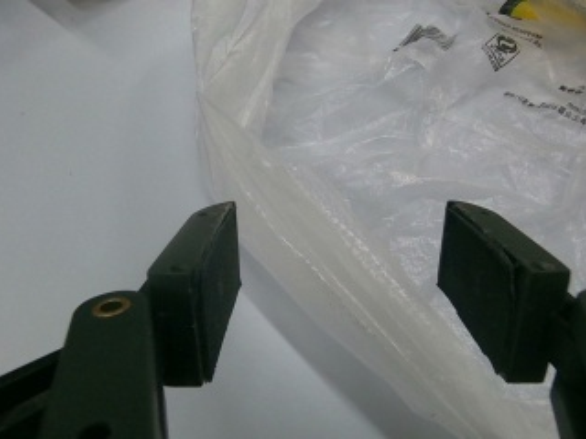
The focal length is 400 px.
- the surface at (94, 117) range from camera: 25.0cm
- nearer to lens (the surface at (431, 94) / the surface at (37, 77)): the surface at (431, 94)
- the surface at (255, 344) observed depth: 16.1cm
